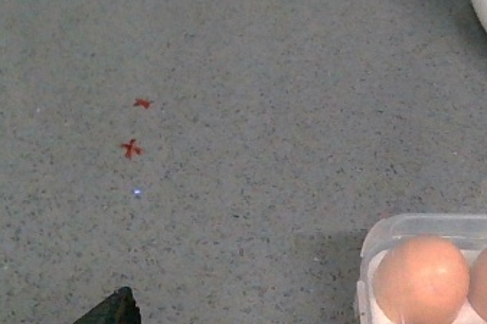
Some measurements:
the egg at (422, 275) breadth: 4.2 centimetres
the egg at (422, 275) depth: 24.4 centimetres
